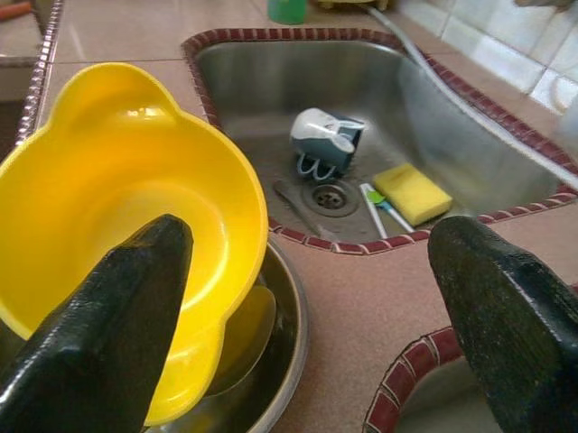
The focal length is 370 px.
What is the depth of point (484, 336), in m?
0.075
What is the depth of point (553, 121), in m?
0.420
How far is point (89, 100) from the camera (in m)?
0.161
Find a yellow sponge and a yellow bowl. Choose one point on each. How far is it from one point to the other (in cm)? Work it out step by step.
Yellow sponge: pixel (420, 200), depth: about 49.6 cm
Yellow bowl: pixel (119, 158), depth: about 17.7 cm
Difference across the image: about 26.1 cm
Depth difference = 49.6 - 17.7 = 31.9 cm
Total distance = sqrt(difference across the image^2 + depth difference^2) = sqrt(26.1^2 + 31.9^2) = 41.2 cm
